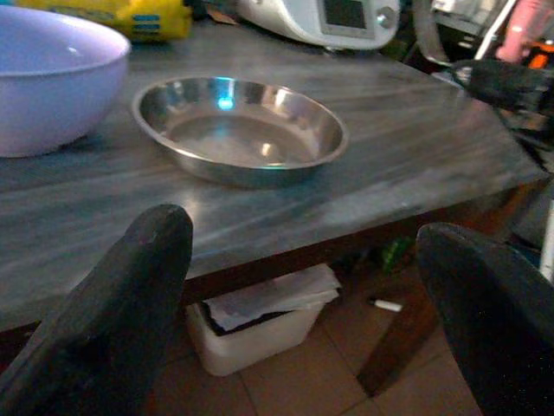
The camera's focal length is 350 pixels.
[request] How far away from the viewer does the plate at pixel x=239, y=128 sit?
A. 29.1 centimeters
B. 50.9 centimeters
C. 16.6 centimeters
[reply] A
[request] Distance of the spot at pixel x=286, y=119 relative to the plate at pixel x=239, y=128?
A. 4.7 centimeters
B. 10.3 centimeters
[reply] A
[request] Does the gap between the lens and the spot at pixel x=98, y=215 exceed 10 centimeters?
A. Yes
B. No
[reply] A
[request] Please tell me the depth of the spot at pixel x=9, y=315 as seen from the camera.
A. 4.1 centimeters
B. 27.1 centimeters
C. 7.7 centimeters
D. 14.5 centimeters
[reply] D
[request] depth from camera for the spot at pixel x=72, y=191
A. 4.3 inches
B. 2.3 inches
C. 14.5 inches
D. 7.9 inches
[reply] D
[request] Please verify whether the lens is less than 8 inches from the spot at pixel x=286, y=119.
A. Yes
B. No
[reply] B
